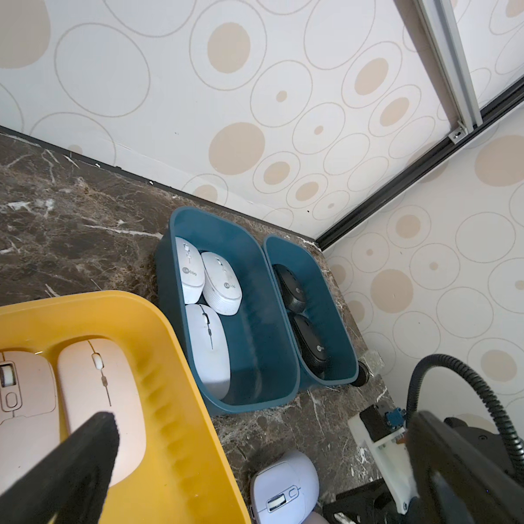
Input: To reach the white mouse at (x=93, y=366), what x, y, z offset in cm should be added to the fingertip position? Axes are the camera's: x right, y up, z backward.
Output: -14.1, -3.2, -15.2
